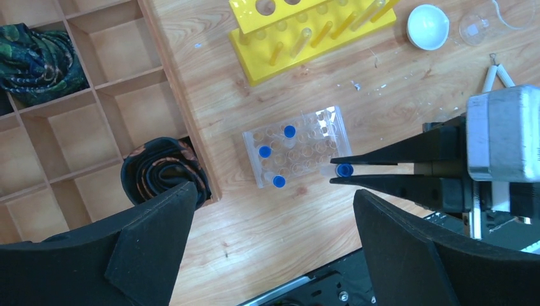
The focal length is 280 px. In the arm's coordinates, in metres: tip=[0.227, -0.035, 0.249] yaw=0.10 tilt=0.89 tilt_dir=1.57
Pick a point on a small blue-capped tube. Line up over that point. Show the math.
Small blue-capped tube: at (344, 169)
Where the gripper would land: (254, 171)
Offset right in the image ≈ 0.078 m
Offset up in the image ≈ 0.008 m
Image right, in the arm's axes = (cos(yaw), sin(yaw)) = (cos(0.10), sin(0.10)) = (0.995, 0.100)
Image up, in the arm's axes = (-sin(yaw), cos(yaw)) = (-0.100, 0.995)
Move = offset right × image right + offset up × image up = 0.078 × (0.995, 0.100) + 0.008 × (-0.100, 0.995) = (0.077, 0.016) m
Target = tip + move = (0.227, -0.035) + (0.077, 0.016) = (0.304, -0.019) m
Length of the move = √(0.077² + 0.016²) = 0.079 m
Lined up before the move (within 0.02 m)? 0.079 ≥ 0.02, so no
